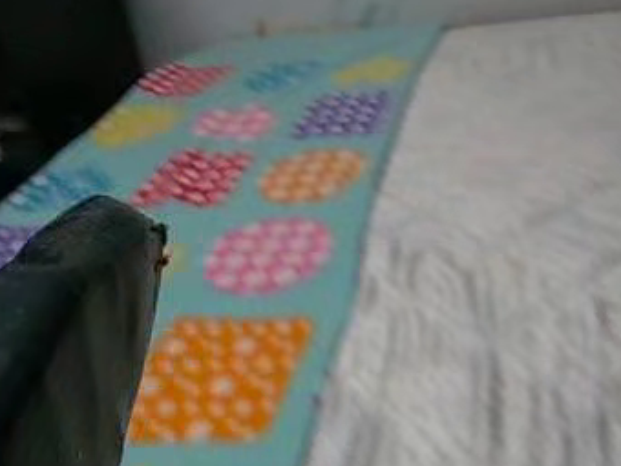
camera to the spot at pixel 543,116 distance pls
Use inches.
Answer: Roughly 34.7 in.
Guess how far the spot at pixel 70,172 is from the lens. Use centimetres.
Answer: 98.0 cm from the camera.
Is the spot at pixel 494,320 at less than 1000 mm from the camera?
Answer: yes
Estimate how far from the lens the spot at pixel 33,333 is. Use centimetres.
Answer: Maybe 6.7 cm.
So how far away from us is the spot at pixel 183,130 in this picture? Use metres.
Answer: 1.037 m or so.
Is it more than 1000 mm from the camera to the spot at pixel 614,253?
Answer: no
